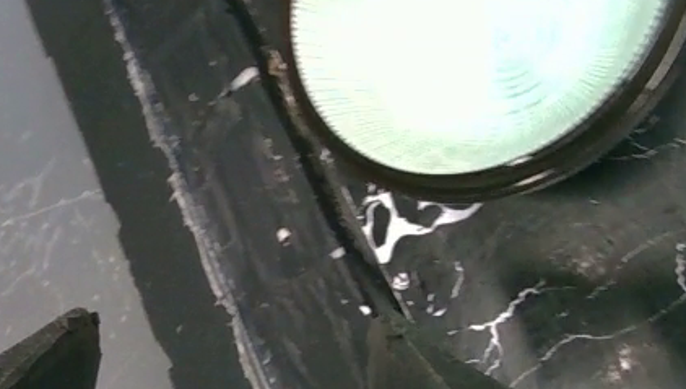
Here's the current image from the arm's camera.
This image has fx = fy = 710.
Find the depth of the surface at (335, 30). I need it in mm. A rough figure will do. Tell me briefly. The depth is 233 mm.
Which is farther away in this picture, the surface at (324, 163) or the surface at (290, 65)? Tell me briefly. It would be the surface at (324, 163).
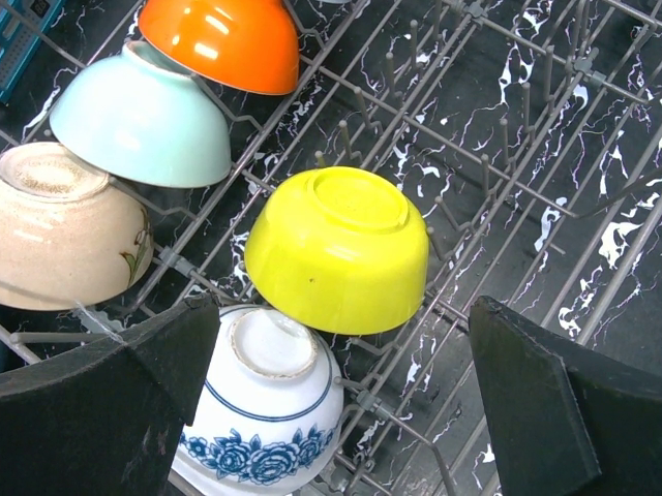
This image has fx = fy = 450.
Find the depth of the surface at (253, 44). I need it in mm. A rough figure will do. Tell me briefly. The depth is 306 mm.
Which is farther away in this picture, the surface at (420, 228) or the surface at (267, 88)? Tell me briefly. It would be the surface at (267, 88).
